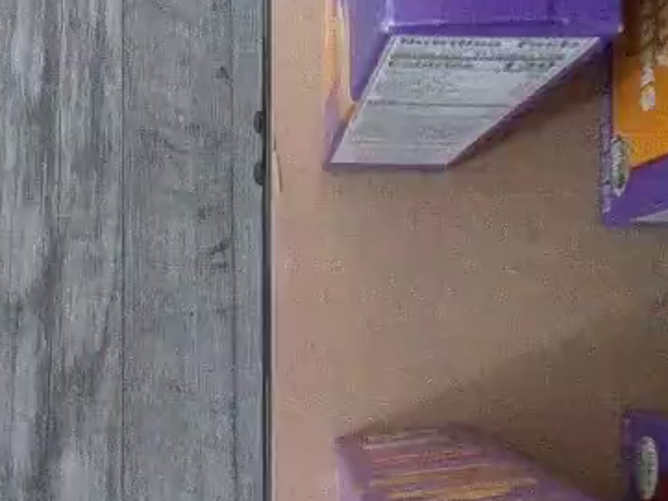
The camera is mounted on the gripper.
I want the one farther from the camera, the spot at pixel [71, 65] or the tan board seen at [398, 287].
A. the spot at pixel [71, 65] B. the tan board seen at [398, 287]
A
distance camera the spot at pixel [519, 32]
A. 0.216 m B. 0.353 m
A
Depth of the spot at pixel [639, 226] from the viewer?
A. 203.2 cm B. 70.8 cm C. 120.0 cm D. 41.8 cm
D
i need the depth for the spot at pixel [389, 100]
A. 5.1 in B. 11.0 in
B
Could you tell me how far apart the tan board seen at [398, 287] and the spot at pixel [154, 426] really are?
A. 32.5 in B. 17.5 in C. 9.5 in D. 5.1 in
D
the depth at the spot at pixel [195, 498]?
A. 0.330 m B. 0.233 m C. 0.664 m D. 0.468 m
D
